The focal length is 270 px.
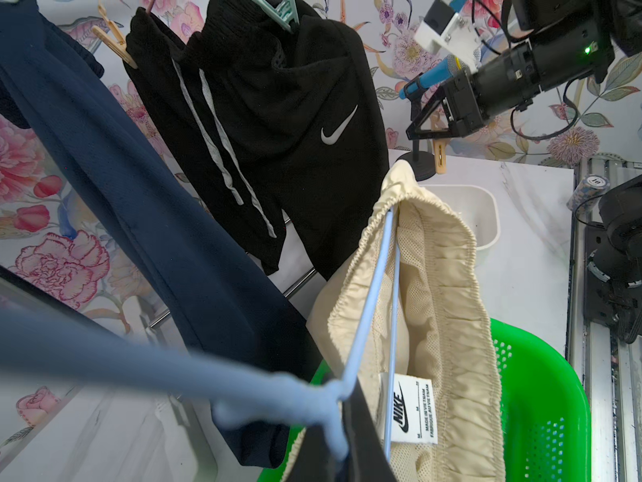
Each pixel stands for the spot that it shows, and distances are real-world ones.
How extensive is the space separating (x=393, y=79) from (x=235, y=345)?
726mm

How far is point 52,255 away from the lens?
49.8 centimetres

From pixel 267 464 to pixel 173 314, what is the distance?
0.541 feet

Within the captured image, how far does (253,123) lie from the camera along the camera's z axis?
1.161ft

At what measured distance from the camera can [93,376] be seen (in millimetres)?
46

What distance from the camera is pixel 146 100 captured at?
1.444 ft

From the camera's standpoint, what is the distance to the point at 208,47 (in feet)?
0.990

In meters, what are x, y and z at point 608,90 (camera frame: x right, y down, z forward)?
(0.574, -0.281, 0.487)

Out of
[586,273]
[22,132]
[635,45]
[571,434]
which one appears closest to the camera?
[635,45]

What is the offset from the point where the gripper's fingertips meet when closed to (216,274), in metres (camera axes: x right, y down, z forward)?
(-0.105, -0.019, 0.168)

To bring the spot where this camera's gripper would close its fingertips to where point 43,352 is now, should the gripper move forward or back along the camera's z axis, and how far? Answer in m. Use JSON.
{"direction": "back", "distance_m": 0.051}

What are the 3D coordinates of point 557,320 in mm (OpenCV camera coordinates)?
(362, 113, 386)

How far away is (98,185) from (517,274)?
559 mm

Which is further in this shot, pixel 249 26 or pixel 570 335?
pixel 570 335

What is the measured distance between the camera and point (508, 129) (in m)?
0.631

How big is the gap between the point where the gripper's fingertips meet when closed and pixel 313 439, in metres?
0.030

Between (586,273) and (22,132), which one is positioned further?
(22,132)

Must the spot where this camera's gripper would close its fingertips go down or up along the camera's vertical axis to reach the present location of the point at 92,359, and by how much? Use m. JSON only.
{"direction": "up", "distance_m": 0.031}

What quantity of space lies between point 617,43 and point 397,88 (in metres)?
0.557

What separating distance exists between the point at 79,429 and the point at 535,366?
0.679 meters

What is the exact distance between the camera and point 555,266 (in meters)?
0.437

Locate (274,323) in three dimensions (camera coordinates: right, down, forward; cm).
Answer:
(-5.5, 9.4, 33.8)

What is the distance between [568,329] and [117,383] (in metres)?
0.529

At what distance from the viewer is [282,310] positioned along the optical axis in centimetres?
34.4

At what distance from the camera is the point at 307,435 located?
7.0cm

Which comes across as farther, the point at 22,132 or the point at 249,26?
the point at 22,132

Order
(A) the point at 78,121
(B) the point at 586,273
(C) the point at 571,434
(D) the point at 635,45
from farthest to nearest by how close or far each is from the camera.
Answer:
(B) the point at 586,273 > (C) the point at 571,434 > (D) the point at 635,45 > (A) the point at 78,121
